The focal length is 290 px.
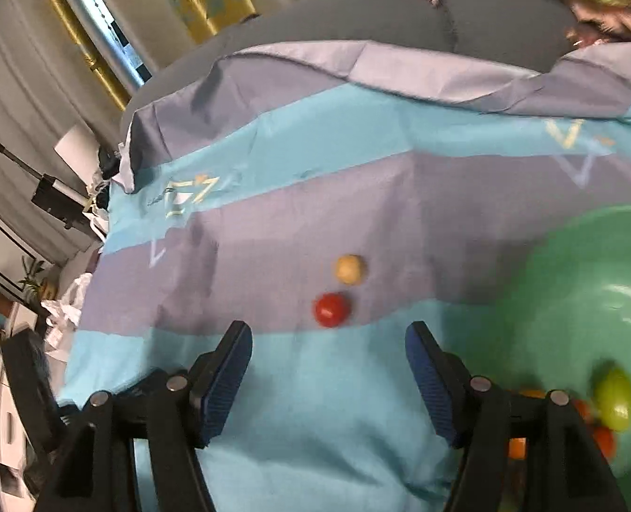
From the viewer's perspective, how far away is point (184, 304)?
307mm

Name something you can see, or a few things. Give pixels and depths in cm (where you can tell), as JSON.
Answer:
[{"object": "yellow-green fruit", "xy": [615, 397]}, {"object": "red fruit", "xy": [331, 309], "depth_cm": 22.8}, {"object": "green bowl", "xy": [565, 275], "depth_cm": 13.6}]

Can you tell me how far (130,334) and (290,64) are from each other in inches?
19.24

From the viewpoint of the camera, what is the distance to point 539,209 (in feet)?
0.698

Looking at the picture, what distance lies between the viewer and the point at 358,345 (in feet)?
0.727

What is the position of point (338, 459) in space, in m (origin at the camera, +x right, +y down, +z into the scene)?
(0.014, 0.136, 0.158)

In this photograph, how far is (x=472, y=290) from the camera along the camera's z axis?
195 mm

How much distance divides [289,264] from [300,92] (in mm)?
326

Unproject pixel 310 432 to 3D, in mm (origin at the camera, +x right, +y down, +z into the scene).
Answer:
(-6, 134, 189)

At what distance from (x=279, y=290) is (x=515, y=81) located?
1.299 ft

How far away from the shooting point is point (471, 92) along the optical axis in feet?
1.001

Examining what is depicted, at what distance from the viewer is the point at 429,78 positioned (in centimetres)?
34.3

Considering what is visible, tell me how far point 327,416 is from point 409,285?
0.386ft

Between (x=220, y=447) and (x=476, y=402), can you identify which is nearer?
(x=476, y=402)

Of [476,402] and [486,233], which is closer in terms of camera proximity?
[476,402]

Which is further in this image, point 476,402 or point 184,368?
point 184,368

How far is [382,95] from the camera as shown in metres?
0.397

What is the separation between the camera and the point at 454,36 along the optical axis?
34.0 cm
